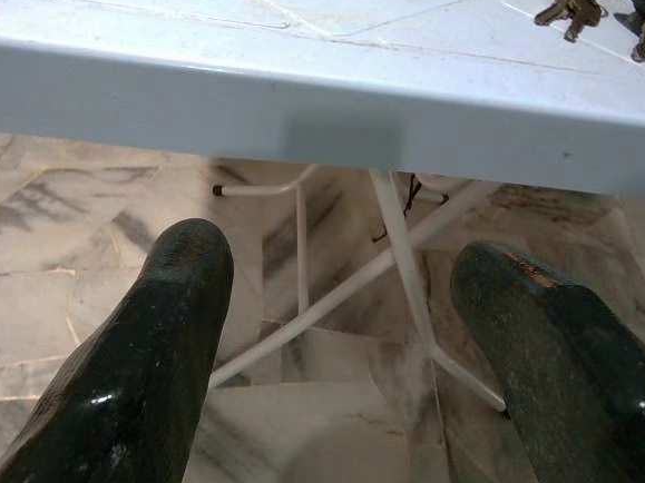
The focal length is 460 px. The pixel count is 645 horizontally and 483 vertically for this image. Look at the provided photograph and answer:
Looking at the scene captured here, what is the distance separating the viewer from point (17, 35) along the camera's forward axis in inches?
5.81

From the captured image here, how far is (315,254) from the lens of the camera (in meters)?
0.978

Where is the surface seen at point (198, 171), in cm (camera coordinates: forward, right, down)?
(106.1, -29.1, -16.4)

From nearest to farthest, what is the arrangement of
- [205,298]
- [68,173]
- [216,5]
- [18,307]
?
[205,298] < [216,5] < [18,307] < [68,173]

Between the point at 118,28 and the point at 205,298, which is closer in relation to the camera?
the point at 205,298

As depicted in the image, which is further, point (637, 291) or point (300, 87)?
point (637, 291)

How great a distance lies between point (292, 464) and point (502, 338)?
78.2 centimetres

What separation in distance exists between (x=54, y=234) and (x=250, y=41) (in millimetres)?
905

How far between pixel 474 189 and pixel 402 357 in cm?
47.4

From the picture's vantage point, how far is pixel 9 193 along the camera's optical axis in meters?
0.946

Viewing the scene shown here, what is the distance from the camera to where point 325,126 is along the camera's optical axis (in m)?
0.171

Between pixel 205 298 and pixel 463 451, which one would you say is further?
pixel 463 451

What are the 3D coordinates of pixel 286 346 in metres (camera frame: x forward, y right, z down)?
(0.861, -0.068, 0.199)

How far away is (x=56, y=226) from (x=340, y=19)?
91.8 centimetres

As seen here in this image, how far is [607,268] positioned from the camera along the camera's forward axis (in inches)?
43.65

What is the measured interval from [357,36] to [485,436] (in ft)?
2.755

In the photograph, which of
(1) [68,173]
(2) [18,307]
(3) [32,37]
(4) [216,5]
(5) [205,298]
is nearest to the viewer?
(5) [205,298]

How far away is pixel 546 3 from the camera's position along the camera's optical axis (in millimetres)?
231

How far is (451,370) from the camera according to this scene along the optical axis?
829 millimetres

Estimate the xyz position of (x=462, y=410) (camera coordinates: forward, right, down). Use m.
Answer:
(0.854, 0.263, 0.316)

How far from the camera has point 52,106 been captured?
0.159 m

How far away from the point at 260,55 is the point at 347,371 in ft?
2.508

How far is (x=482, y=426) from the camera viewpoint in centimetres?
84.5
